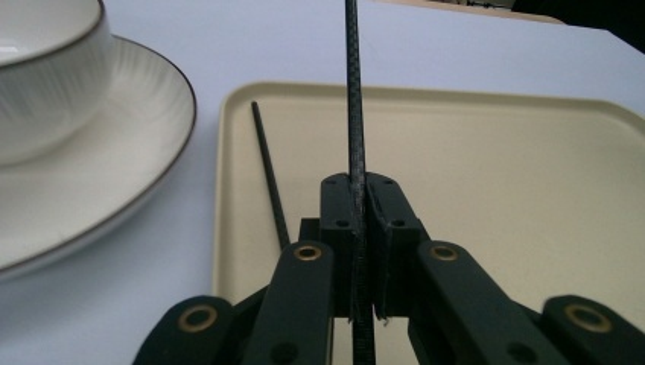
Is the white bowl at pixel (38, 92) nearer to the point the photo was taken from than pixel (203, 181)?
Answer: Yep.
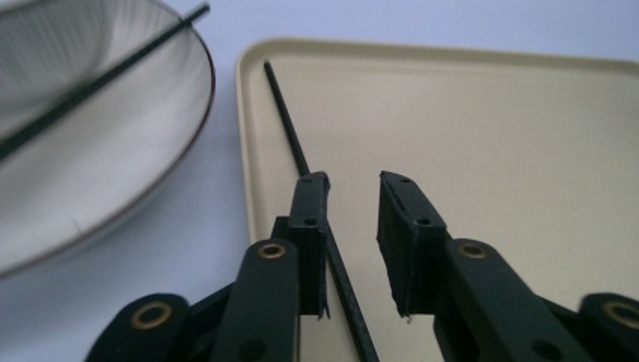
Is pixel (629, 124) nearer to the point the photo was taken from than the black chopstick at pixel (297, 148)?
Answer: Nope.
